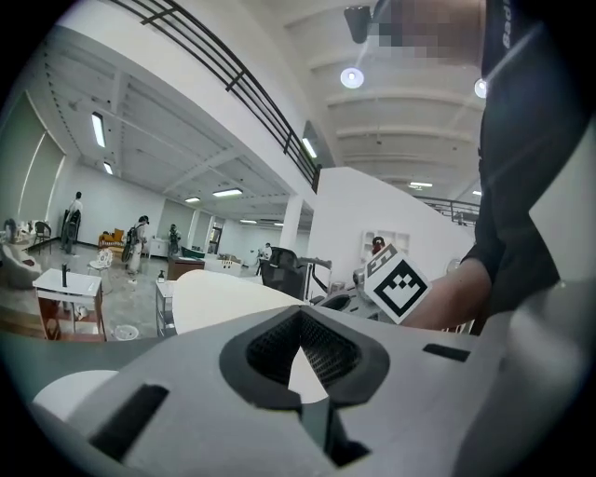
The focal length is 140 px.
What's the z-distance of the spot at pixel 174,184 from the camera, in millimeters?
approximately 3455mm
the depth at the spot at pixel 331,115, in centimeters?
approximately 407.4cm
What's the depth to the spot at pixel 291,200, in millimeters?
approximately 3059mm
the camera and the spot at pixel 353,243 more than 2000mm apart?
yes
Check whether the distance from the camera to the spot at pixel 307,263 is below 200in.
yes
